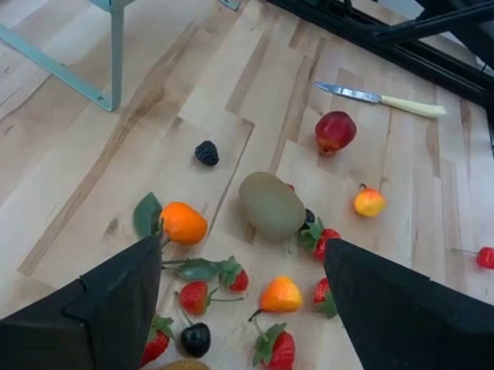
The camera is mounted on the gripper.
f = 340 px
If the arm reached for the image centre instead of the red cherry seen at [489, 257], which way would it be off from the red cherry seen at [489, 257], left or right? left
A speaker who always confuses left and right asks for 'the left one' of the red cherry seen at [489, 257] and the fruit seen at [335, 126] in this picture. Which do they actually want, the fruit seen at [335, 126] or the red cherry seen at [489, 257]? the red cherry
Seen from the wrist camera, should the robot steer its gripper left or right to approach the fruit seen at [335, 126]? right
